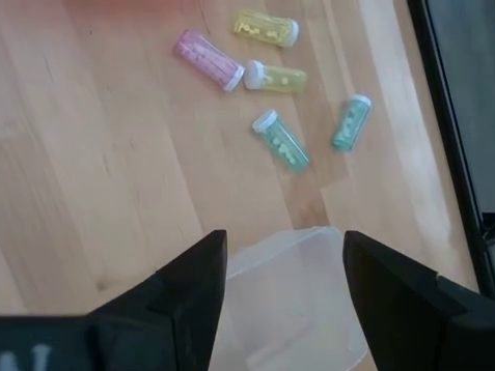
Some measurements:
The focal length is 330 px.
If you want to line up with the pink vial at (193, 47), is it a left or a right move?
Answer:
left
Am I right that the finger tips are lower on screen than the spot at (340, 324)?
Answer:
no
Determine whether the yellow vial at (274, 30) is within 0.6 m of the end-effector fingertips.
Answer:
yes
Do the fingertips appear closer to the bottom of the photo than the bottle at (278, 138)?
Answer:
yes
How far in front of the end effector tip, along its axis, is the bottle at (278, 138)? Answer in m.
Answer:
~0.223 m
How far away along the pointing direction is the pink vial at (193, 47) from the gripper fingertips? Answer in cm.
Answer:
~21.9 cm
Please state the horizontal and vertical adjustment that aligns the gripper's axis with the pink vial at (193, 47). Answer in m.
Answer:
0.068 m left / 0.068 m up
